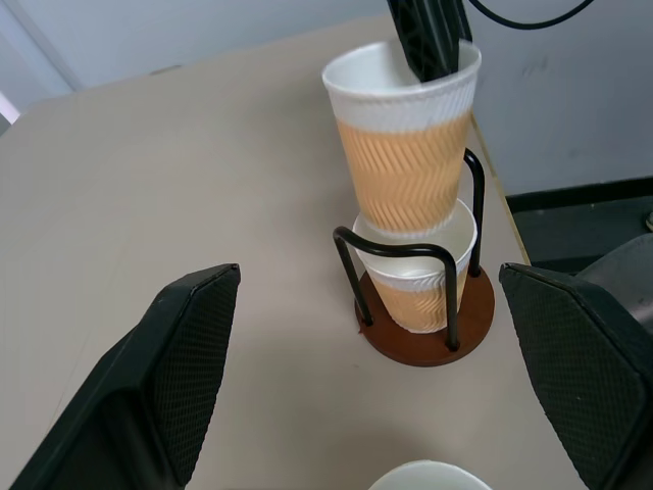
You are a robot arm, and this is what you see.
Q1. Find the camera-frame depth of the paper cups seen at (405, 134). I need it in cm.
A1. Its depth is about 16.7cm.

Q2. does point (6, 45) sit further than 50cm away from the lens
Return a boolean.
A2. True

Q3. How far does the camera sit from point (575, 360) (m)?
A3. Somewhere near 0.072m.

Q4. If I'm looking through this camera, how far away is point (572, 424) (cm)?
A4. It's about 7.4cm away.

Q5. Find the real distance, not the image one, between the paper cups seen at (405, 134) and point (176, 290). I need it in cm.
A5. Close to 12.1cm.

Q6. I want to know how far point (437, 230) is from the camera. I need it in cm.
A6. 21.7cm from the camera.

